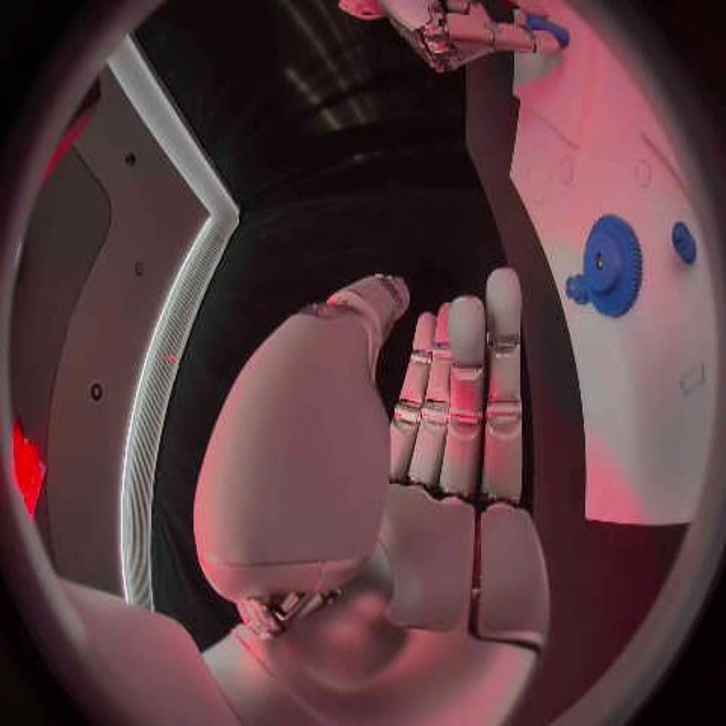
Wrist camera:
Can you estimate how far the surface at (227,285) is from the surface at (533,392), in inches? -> 51.1in
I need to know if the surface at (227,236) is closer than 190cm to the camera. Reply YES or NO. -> YES
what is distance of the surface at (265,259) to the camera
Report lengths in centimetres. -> 88.4cm
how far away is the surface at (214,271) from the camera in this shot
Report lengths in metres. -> 1.068m
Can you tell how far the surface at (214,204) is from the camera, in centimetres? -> 103.0cm
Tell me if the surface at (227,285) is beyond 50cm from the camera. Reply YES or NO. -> YES
